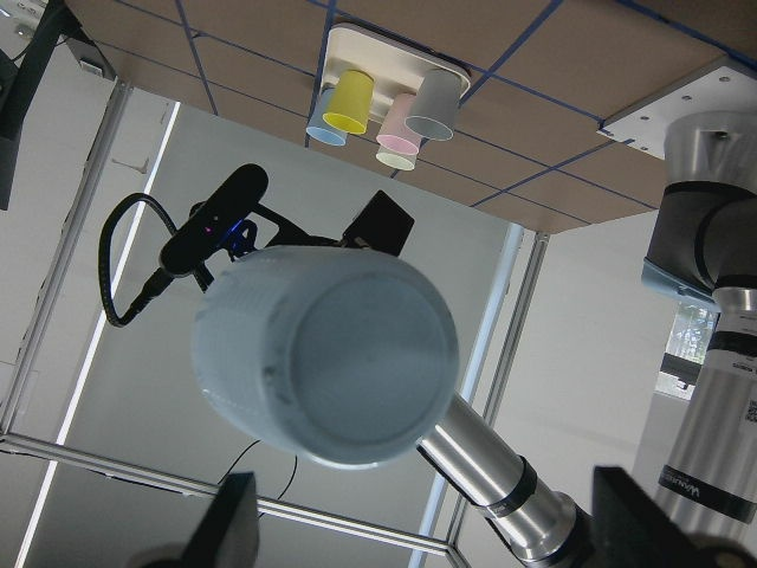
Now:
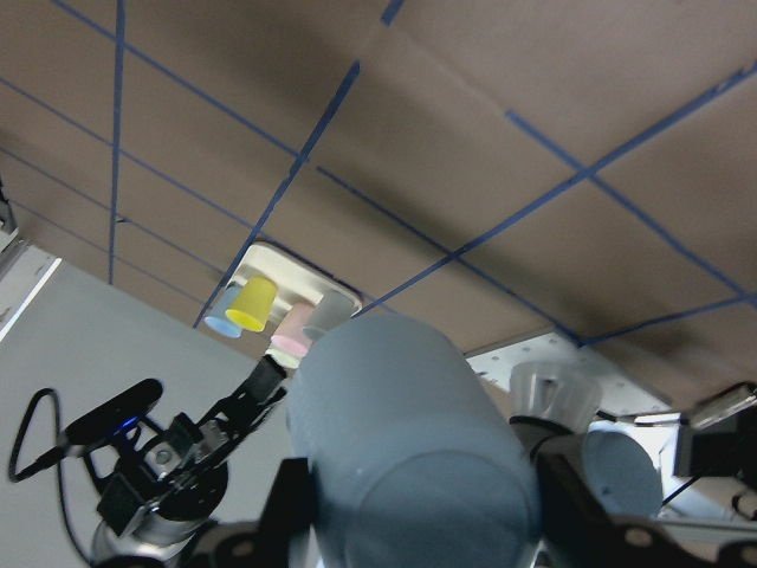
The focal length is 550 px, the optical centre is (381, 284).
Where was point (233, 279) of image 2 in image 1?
[325, 80]
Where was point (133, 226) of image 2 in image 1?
[210, 40]
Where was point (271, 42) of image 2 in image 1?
out of view
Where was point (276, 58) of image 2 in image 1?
out of view
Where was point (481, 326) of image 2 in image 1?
[624, 78]
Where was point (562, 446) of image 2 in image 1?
[736, 212]
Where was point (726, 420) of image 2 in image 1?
out of view
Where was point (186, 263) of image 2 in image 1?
[275, 72]
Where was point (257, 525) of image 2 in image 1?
on the gripper
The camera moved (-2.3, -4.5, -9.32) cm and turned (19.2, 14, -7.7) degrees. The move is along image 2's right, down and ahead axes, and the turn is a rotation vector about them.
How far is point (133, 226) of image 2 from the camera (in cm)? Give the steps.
In image 1: (210, 40)
Lens distortion: small
Without the rotation = (210, 40) rotated by (-19.2, -14, 7.7) degrees = (96, 196)
Disparity in x = 96 - 133 = -37 px
Pixels from centre = 96 - 381 = -285 px
Depth = (focal length * move right - pixels from centre * move ahead) / disparity = (550 * (-2.3) - (-285) * (-9.32)) / (-37) = (-1265 - 2656.2) / (-37) = -3921.2 / (-37) = 106.0 cm
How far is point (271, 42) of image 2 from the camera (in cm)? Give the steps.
In image 1: out of view, so can't triangulate
Estimated depth: about 54.5 cm
